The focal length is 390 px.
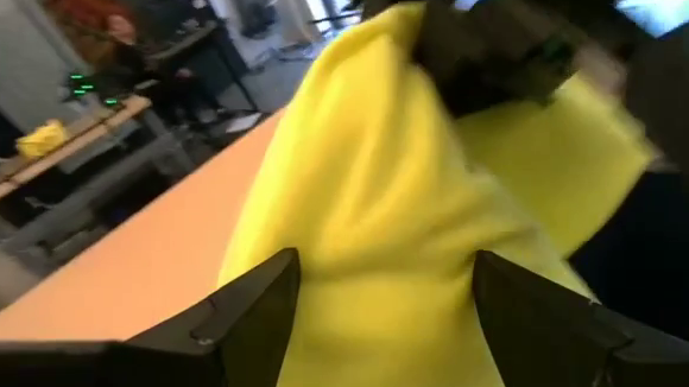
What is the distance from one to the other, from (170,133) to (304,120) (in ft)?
9.40

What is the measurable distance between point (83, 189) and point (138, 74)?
1034 millimetres

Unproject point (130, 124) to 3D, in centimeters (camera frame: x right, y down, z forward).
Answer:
(-145.4, -47.1, 259.9)

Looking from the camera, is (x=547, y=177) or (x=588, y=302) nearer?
(x=588, y=302)

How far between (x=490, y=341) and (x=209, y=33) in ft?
10.98

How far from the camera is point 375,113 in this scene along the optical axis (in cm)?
10.5

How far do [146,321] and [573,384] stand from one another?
74.6cm

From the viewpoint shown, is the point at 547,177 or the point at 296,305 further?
the point at 547,177

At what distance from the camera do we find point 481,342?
0.339 feet

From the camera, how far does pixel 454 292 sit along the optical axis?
10.0 centimetres

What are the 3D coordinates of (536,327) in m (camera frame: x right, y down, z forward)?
(0.038, 0.026, 0.075)

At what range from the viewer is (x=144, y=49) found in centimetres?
293.6

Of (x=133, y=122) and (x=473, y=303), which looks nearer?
(x=473, y=303)

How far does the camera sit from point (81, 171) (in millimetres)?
2452

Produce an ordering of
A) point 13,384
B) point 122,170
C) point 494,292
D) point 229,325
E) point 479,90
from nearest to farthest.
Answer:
point 13,384 → point 229,325 → point 494,292 → point 479,90 → point 122,170

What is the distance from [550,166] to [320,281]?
9.0cm

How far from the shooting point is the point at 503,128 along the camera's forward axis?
0.13m

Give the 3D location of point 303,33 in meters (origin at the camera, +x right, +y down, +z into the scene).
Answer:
(-0.452, -1.757, 4.258)

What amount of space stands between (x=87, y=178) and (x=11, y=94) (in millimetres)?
1070

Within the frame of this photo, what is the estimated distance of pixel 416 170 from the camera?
0.330 ft

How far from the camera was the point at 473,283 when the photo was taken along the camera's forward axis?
0.11m

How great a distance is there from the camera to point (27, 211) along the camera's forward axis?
91.16 inches

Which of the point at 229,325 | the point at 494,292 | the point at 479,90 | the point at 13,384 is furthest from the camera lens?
the point at 479,90
